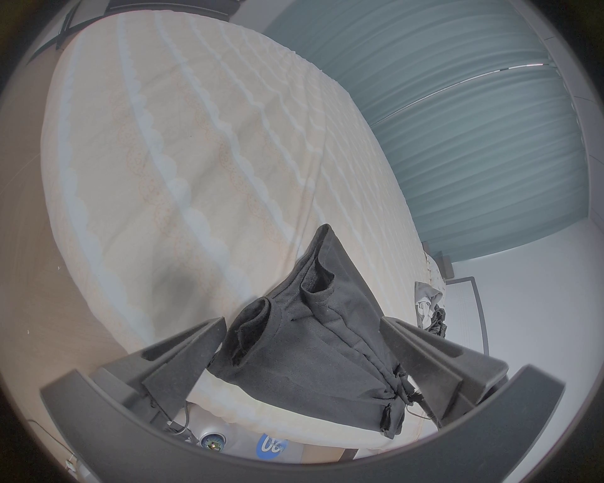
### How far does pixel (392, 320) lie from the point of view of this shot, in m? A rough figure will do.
0.08

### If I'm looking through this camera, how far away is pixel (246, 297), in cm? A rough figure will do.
13

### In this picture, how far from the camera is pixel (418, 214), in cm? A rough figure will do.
143

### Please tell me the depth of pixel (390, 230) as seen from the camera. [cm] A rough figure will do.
51

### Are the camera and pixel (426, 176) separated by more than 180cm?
No.

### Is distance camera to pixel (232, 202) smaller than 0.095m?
No.

